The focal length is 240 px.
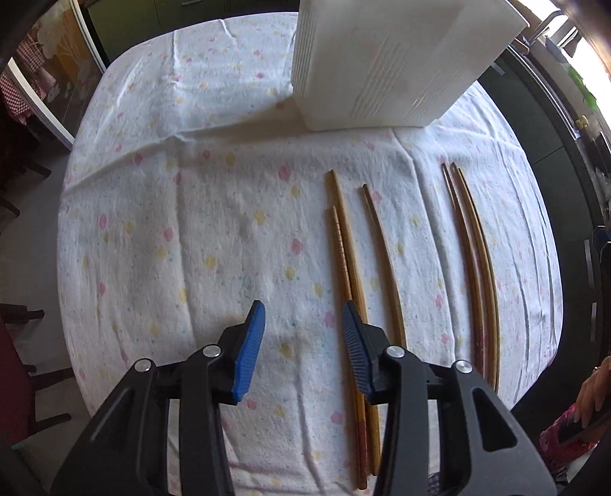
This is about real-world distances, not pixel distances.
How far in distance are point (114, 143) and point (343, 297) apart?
229mm

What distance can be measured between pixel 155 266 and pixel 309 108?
0.15 m

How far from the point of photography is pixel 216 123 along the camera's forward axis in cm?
15.6

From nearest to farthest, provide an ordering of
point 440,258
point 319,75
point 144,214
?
point 319,75 → point 144,214 → point 440,258

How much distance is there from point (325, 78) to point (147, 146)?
0.467ft

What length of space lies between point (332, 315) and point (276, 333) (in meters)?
0.04

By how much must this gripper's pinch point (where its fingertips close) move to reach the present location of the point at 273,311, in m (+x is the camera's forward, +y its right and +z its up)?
(0.006, -0.017, -0.002)

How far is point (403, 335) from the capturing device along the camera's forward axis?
0.14 meters

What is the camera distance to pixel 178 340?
123mm

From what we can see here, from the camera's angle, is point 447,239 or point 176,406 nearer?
point 176,406

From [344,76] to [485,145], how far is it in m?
0.22

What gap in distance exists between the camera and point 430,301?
0.15m

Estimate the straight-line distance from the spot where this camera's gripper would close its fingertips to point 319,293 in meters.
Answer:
0.02

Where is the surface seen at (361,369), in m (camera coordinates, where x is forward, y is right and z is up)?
(0.079, 0.022, -0.045)

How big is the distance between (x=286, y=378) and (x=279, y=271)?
0.07m

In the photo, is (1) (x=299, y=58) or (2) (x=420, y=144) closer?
(1) (x=299, y=58)

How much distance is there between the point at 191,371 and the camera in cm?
6.4

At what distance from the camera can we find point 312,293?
142 millimetres

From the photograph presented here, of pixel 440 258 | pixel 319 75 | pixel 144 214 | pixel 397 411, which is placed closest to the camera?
pixel 397 411

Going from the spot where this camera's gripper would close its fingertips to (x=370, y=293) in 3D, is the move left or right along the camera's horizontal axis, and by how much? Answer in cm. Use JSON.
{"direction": "right", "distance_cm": 4.4}

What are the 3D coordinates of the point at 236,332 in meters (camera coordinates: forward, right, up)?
(0.092, -0.028, -0.035)

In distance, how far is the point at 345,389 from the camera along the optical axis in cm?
13.2

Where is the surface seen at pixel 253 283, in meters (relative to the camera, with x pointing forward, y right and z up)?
(0.138, -0.030, -0.020)

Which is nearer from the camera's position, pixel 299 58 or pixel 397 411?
pixel 397 411

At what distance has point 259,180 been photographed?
5.96 inches

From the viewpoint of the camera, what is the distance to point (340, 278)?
0.477 ft

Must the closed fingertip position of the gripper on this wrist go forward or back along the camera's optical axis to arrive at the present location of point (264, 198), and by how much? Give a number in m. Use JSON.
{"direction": "forward", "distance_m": 0.019}
